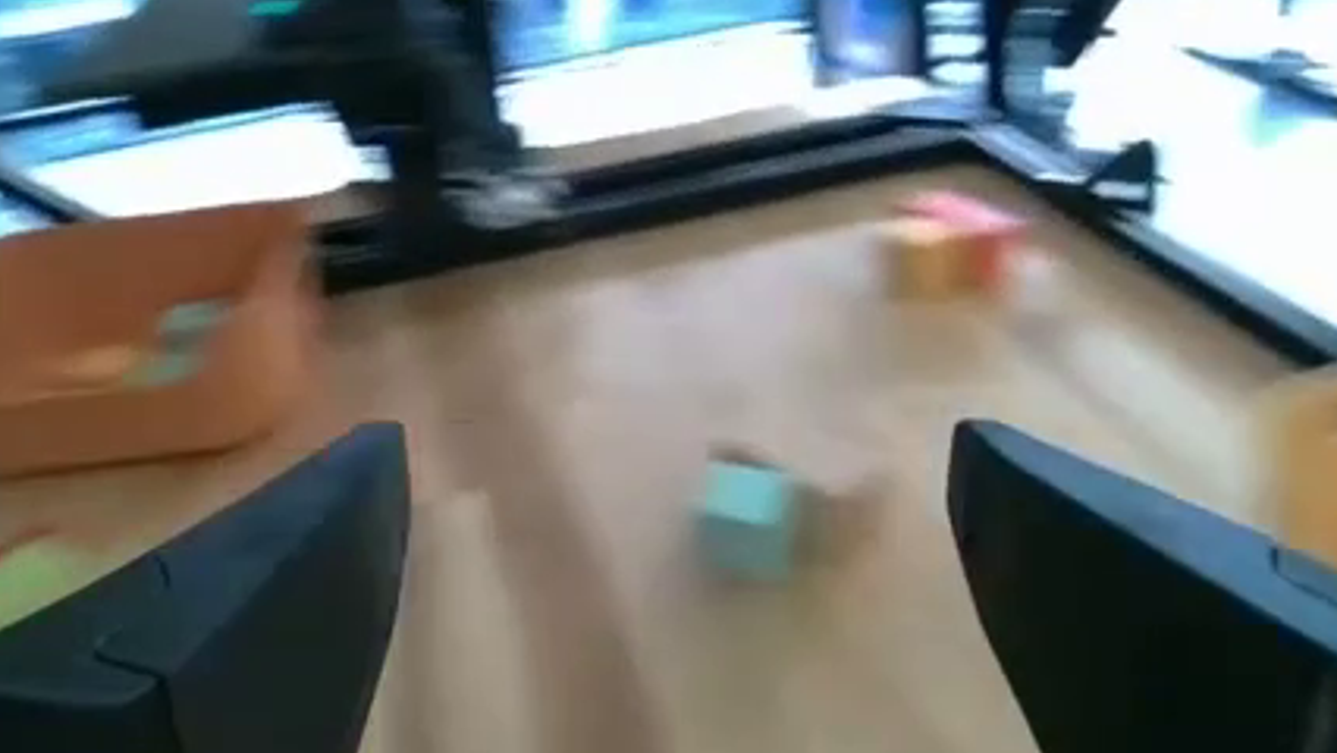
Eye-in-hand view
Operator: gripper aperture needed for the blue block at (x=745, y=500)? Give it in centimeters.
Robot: 3.6 centimeters.
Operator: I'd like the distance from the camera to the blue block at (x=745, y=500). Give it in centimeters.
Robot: 38.0 centimeters.
